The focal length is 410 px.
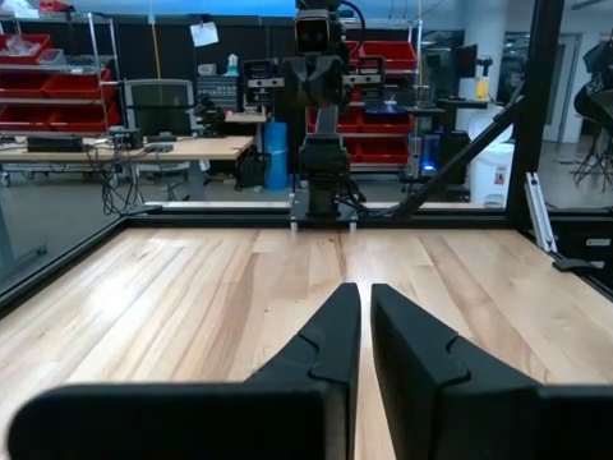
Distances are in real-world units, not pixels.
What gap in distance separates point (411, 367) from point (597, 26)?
20.031 feet

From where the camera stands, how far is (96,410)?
0.04 m

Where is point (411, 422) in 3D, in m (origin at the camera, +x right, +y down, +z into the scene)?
(0.019, 0.034, 0.071)

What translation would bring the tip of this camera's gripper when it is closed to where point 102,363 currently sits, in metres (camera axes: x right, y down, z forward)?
(-0.207, 0.106, 0.288)

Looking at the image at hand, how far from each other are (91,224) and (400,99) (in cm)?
335.5

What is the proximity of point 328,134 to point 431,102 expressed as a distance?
4.06 m

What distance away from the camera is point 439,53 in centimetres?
438.8

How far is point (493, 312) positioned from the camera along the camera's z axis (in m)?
0.47

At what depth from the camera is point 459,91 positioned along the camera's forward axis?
4195 mm

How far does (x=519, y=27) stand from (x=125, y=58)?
173.96 inches

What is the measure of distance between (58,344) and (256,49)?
5056mm

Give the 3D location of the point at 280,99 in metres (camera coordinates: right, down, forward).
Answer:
(-0.034, -0.172, 0.549)

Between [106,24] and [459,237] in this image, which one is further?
[106,24]

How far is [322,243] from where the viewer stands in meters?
0.69

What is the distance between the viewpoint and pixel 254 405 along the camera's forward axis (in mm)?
36

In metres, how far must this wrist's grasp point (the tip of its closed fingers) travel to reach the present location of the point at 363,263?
0.51

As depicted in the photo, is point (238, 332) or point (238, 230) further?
point (238, 230)

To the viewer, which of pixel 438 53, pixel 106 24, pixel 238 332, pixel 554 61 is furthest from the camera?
pixel 106 24

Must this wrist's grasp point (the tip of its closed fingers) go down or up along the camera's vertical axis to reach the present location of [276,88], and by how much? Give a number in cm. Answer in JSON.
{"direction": "up", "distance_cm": 20.6}

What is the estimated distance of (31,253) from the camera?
2879mm

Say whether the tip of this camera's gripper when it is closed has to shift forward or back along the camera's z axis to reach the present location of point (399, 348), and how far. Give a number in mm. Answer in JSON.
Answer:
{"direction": "back", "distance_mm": 33}

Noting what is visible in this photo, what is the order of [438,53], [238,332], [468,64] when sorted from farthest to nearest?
[438,53], [468,64], [238,332]

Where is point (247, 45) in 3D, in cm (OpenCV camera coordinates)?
(-69.3, -217.6, 492.6)

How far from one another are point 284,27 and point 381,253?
15.929 feet

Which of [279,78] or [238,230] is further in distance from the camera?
[238,230]

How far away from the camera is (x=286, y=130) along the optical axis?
4.36m

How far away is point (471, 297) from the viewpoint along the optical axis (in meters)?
0.51
